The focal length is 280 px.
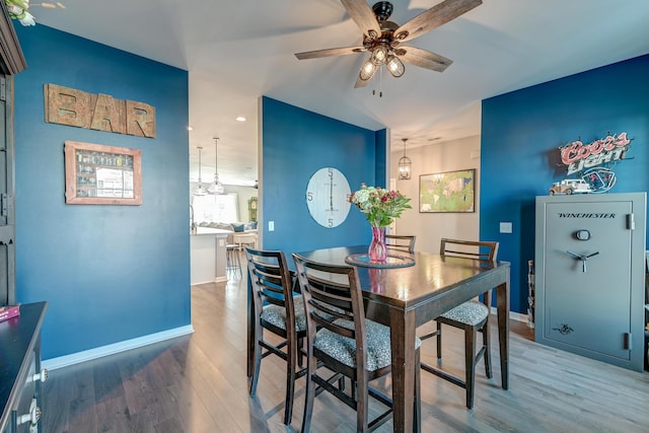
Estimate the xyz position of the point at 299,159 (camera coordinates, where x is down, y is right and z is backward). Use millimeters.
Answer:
(-764, -334, -3787)

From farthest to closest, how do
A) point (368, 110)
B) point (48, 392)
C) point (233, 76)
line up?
point (368, 110), point (233, 76), point (48, 392)

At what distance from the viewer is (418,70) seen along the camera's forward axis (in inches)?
108

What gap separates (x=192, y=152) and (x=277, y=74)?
437 cm

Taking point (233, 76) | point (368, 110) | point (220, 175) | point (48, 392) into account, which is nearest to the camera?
point (48, 392)

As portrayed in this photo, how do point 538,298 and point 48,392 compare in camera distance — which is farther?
point 538,298

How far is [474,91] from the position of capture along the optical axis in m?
3.21

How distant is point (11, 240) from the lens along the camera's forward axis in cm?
118

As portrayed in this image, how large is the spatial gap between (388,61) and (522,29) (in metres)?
1.12

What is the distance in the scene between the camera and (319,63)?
8.64 feet

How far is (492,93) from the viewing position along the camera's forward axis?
3271mm

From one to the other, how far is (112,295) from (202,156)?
509 cm

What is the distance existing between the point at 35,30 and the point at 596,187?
194 inches

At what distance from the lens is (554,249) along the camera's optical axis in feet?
8.50

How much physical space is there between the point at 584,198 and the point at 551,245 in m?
0.49

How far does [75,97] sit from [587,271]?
177 inches

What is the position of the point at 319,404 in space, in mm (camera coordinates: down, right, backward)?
(1202, -29, -1804)

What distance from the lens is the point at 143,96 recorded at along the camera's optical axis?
8.40 ft

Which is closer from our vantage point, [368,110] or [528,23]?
[528,23]

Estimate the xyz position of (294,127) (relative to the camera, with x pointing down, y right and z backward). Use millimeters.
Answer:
(-1182, -396, -3730)

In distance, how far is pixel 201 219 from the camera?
12.5 m

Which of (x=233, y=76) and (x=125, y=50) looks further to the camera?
(x=233, y=76)

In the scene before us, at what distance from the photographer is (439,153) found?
17.7 feet
